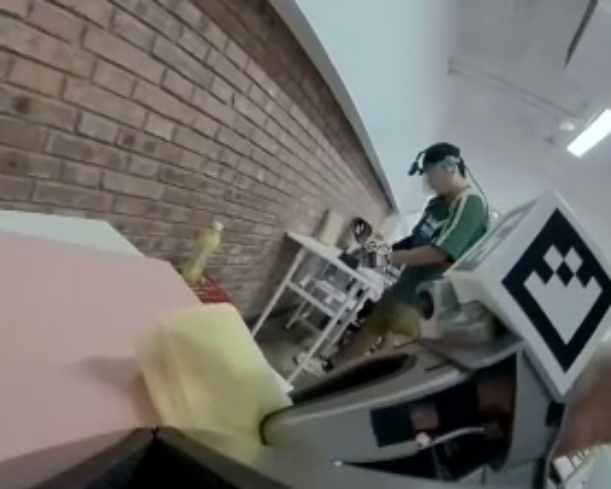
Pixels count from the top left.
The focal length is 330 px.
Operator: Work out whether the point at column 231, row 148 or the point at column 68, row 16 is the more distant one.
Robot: My answer is the point at column 231, row 148.
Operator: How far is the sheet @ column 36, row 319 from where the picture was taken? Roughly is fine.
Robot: Depth: 16 centimetres.
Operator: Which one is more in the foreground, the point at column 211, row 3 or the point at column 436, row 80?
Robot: Looks like the point at column 211, row 3.
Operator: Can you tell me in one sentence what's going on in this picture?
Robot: A tilted wide-angle view shows a gripper at a pale yellow cloth-like item on a pink surface, while a person in a cap stands by a white cart near a brick wall.
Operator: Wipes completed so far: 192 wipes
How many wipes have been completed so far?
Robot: So far, 192 wipes have been completed.
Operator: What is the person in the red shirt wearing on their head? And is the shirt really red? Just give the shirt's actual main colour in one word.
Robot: Green
